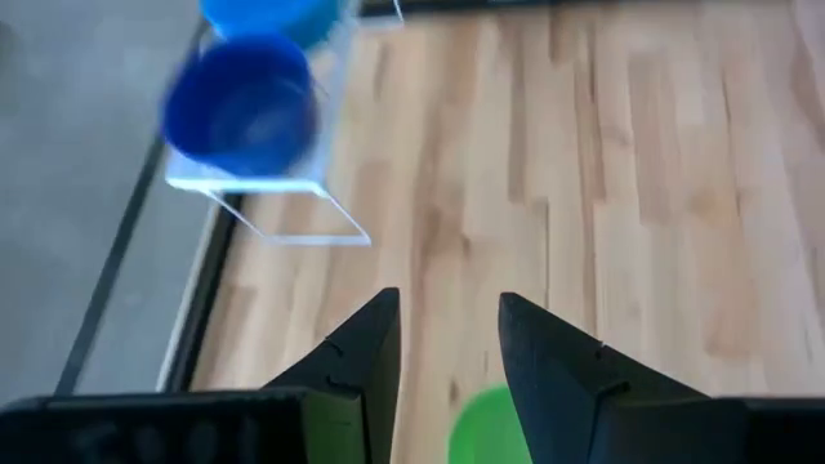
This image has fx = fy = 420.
Does the blue mini bowl at [239, 111] stretch wider than 7 cm?

Yes

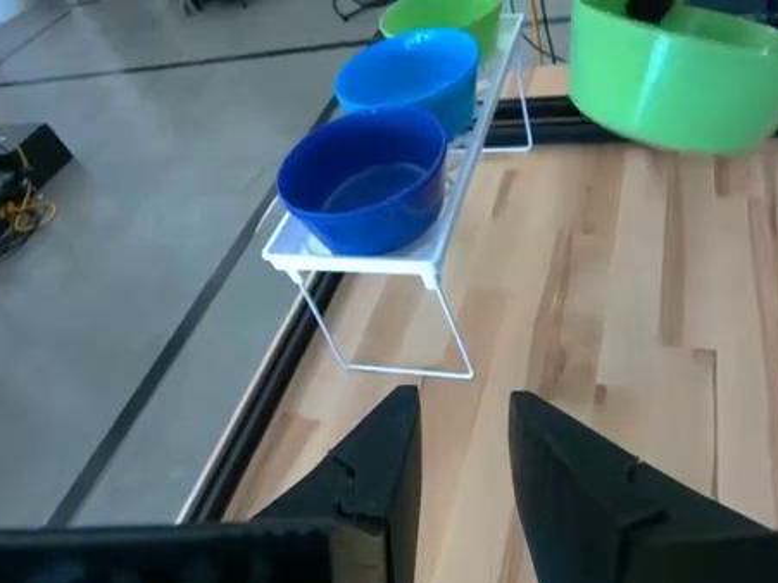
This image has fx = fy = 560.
Does the blue bowl at [363, 171] stretch wider than 30 cm?

No

